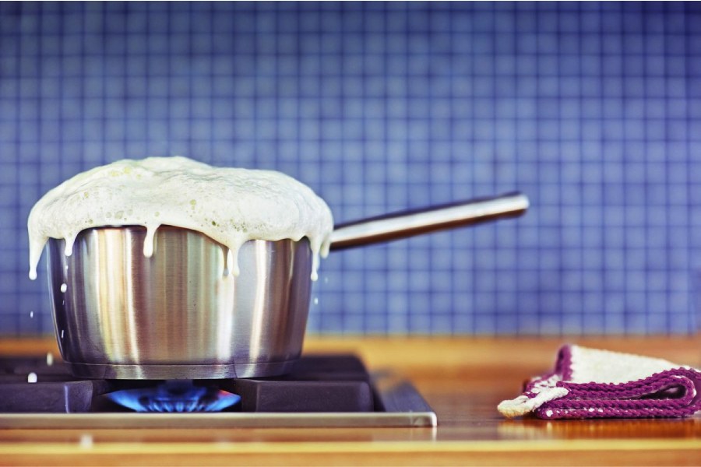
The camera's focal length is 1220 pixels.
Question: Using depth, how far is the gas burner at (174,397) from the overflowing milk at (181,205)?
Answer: 0.131 m

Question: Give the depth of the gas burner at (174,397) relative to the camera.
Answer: 0.772 m

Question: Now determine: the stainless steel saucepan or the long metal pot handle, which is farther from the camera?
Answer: The long metal pot handle

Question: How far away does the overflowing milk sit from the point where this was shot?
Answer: 0.721 m

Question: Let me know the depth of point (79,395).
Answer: 0.718 m

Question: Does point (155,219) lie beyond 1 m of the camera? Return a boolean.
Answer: False

